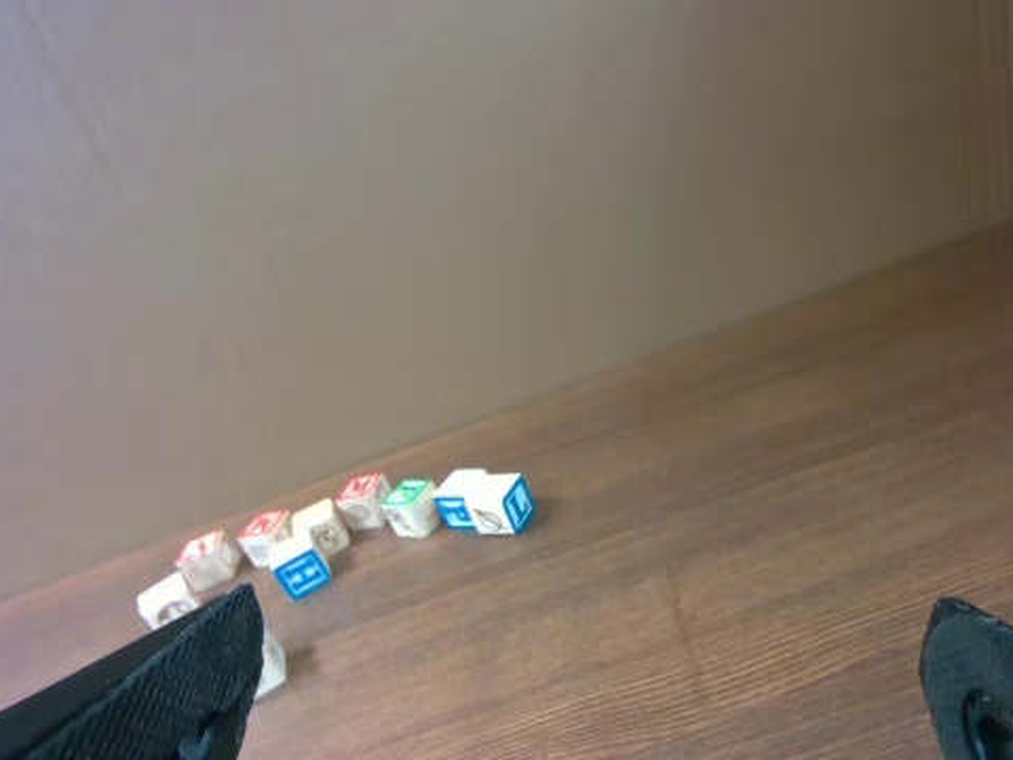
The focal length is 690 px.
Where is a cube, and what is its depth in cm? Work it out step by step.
Position in the image: (410, 505)
Edges: (410, 480), (410, 537)
Apparent size = 537 - 480 = 57 px
Physical size ≈ 4.1 cm
Depth = focal length * physical size / apparent size = 690 * 4.1 / 57 = 49.6 cm
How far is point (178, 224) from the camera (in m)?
0.537
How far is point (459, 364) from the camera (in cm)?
61.8
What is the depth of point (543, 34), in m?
0.530
